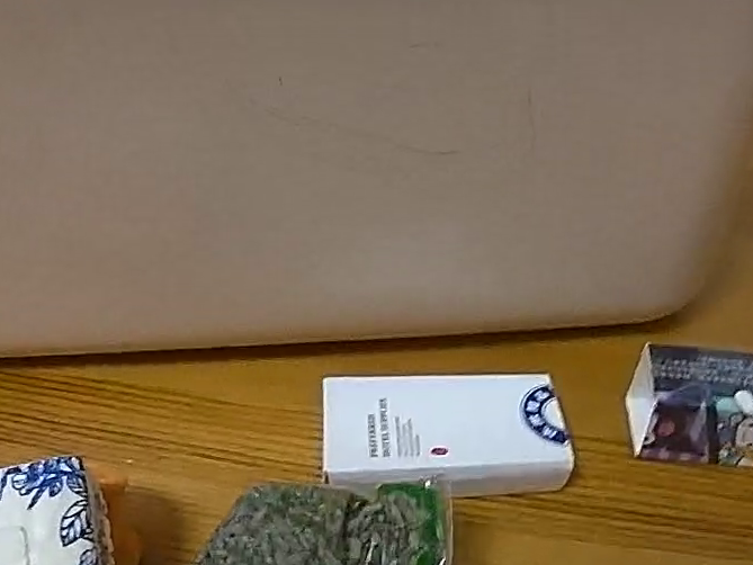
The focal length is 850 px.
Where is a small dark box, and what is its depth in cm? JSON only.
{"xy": [742, 409], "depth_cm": 19.6}
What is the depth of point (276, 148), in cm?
17.5
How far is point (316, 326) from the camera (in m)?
0.22
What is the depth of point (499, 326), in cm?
23.0
